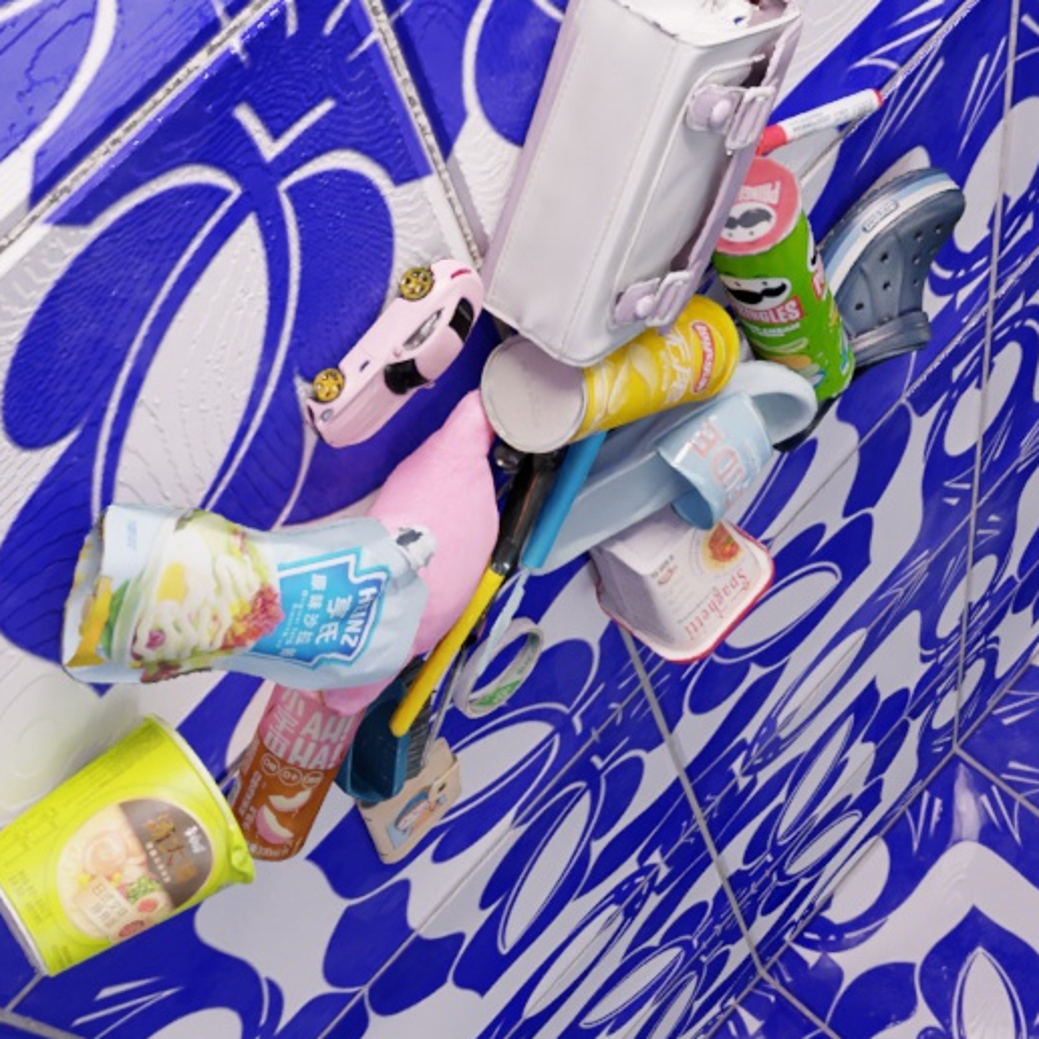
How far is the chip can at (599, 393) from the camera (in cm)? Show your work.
Opposite edges: (482, 406), (743, 345)
Real size across the view ~ 16.4 cm
Size in the image = sqrt((743 - 482)**2 + (406 - 345)**2) = 268 px
Focal length ~ 1850 px
Distance = focal length * real size / size in the image = 1850 * 16.4 / 268 = 113.2 cm
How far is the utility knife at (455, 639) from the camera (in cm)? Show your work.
Opposite edges: (498, 567), (393, 734)
Real size across the view ~ 12.2 cm
Size in the image = sqrt((498 - 393)**2 + (734 - 567)**2) = 197 px
Distance = focal length * real size / size in the image = 1850 * 12.2 / 197 = 114.6 cm
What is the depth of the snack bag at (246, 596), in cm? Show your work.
Opposite edges: (67, 596), (427, 596)
Real size across the view ~ 18.5 cm
Size in the image = 427 - 67 = 360 px
Distance = focal length * real size / size in the image = 1850 * 18.5 / 360 = 95.1 cm
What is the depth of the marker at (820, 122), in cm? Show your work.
Opposite edges: (756, 146), (883, 100)
Real size across the view ~ 8.9 cm
Size in the image = sqrt((883 - 756)**2 + (146 - 100)**2) = 135 px
Distance = focal length * real size / size in the image = 1850 * 8.9 / 135 = 122.0 cm
